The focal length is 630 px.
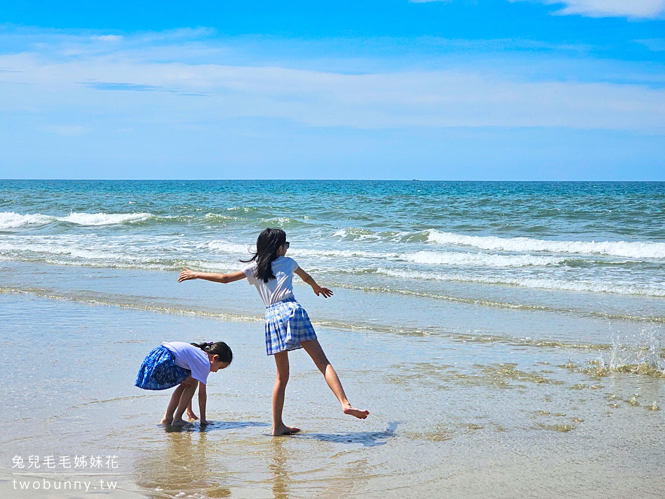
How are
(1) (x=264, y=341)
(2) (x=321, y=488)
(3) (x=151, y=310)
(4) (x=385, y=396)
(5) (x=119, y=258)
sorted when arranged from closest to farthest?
(2) (x=321, y=488)
(4) (x=385, y=396)
(1) (x=264, y=341)
(3) (x=151, y=310)
(5) (x=119, y=258)

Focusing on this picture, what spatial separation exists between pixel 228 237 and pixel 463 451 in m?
19.1

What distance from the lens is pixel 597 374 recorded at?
244 inches

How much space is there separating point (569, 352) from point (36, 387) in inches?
217

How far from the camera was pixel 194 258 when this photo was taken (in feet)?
53.6

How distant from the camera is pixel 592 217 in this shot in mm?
27047

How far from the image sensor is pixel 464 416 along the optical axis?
4949mm

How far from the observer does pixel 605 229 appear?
75.4ft

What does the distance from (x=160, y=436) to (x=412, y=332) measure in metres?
4.27

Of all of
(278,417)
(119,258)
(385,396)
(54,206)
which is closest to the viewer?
(278,417)

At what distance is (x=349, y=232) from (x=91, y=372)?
55.2ft

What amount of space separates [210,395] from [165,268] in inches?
376

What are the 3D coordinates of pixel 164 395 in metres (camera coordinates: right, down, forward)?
(-1.47, 1.28, 5.53)

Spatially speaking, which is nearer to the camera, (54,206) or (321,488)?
(321,488)

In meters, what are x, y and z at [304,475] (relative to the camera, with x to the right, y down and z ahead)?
(-0.17, 1.37, 3.83)

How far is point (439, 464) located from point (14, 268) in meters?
13.1

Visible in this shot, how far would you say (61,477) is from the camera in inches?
144

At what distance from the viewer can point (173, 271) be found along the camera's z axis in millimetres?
14148

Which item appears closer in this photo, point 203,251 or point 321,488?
point 321,488

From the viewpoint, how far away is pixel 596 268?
1390 centimetres

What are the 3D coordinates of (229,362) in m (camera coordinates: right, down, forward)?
(-0.78, 0.86, 4.78)

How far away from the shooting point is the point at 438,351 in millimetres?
7102

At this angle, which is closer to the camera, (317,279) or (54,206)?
(317,279)
